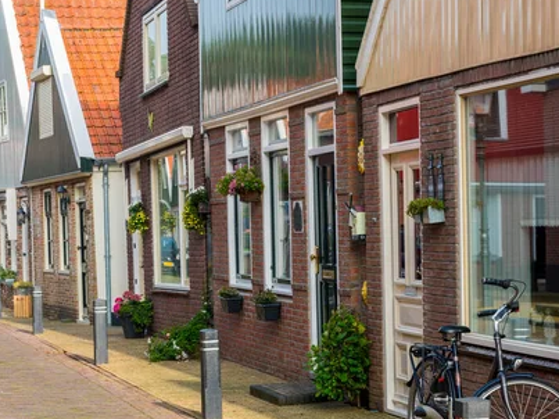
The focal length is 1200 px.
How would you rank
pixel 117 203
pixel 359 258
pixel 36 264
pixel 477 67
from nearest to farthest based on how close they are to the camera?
pixel 477 67, pixel 359 258, pixel 117 203, pixel 36 264

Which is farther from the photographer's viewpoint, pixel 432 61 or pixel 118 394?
pixel 118 394

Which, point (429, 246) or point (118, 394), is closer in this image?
point (429, 246)

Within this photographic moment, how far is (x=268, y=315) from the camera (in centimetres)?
1380

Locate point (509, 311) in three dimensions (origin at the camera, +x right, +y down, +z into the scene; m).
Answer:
(1.61, 0.71, 8.35)

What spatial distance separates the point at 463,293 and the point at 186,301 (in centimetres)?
904

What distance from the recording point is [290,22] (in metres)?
13.1

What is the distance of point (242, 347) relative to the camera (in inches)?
603

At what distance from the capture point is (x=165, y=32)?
18848 mm

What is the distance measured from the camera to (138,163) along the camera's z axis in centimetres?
2097

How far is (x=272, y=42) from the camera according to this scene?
45.2 feet

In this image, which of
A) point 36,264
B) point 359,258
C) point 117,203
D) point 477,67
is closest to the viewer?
point 477,67

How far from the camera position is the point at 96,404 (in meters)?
12.7

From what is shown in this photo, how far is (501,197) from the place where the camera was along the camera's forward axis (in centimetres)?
923

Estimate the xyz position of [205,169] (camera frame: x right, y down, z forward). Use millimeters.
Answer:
(-1021, -549, 16674)

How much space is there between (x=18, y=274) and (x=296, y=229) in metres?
17.9

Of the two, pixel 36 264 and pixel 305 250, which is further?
pixel 36 264

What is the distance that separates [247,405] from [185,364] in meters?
4.24

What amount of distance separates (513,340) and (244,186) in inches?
233

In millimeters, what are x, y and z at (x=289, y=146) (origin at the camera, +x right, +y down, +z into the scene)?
(109, -709, 13502)

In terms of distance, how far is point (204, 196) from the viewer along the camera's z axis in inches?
646

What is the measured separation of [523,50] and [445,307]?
238cm

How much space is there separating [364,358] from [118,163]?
11638 mm
